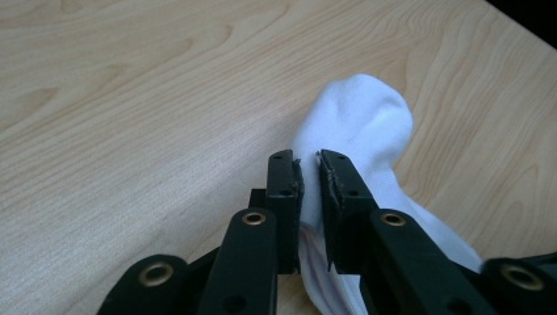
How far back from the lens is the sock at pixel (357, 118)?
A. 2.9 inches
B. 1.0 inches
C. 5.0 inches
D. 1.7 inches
C
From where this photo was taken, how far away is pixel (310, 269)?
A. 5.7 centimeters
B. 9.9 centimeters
B
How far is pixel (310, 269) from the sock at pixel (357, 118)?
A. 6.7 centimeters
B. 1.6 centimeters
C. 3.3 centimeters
A
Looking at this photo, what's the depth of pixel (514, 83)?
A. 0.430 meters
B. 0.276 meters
B
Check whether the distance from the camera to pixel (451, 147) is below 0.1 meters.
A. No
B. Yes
A
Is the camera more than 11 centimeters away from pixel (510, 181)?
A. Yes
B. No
A
